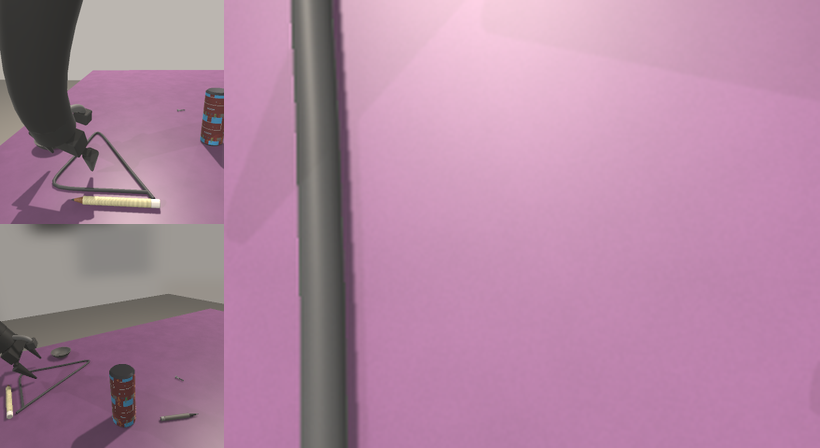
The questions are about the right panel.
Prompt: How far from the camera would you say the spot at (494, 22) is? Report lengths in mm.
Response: Approx. 125 millimeters

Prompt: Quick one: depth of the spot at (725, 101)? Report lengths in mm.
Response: Approx. 115 millimeters

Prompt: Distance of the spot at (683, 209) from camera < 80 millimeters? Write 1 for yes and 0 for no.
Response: 0

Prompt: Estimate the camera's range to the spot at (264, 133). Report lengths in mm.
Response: Approx. 126 millimeters

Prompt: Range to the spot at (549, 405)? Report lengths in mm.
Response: Approx. 107 millimeters

